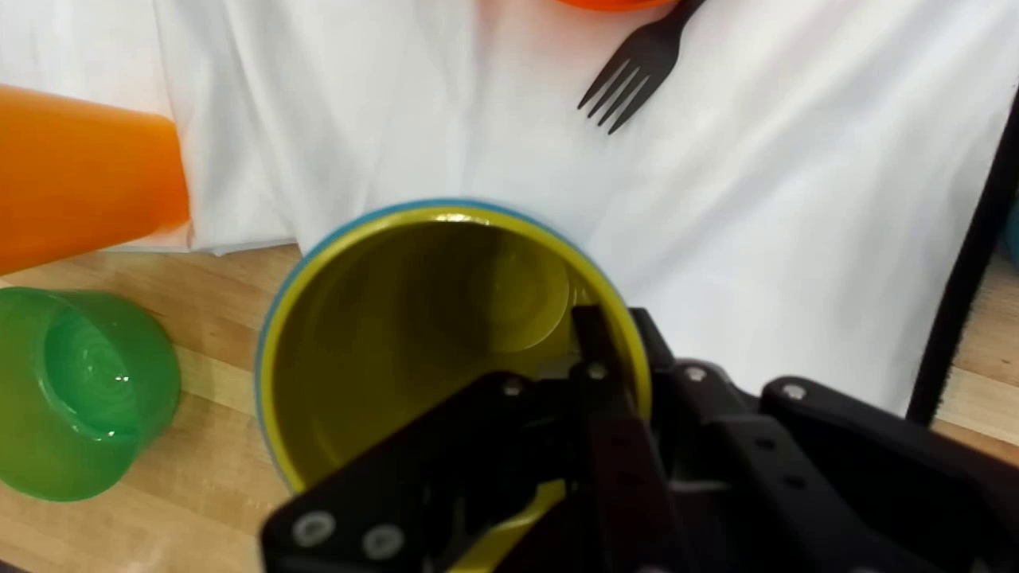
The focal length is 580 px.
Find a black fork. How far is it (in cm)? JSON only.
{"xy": [646, 68], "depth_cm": 26.9}
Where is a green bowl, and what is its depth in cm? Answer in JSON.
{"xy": [87, 399], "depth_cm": 35.4}
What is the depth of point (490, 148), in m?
0.289
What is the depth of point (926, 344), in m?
0.275
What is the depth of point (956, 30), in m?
0.246
